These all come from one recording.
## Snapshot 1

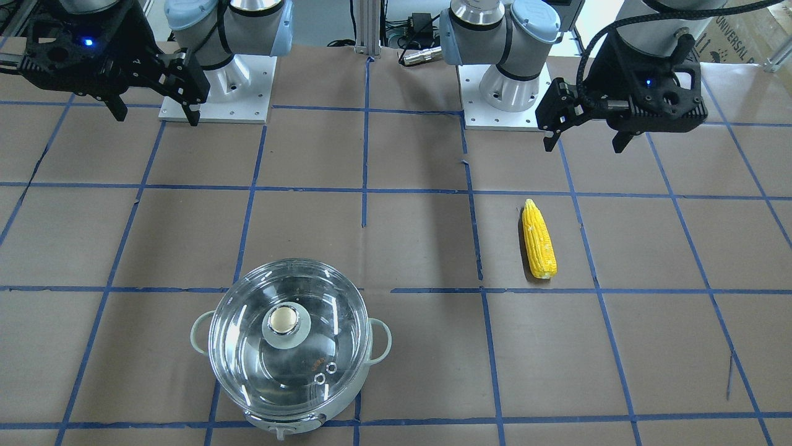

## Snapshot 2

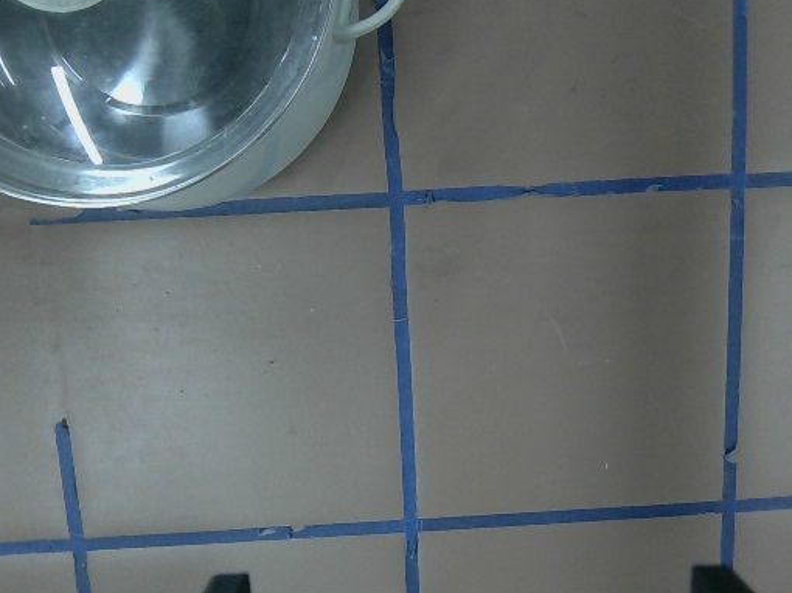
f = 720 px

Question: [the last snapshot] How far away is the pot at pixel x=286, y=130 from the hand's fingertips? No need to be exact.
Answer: I estimate 30 cm.

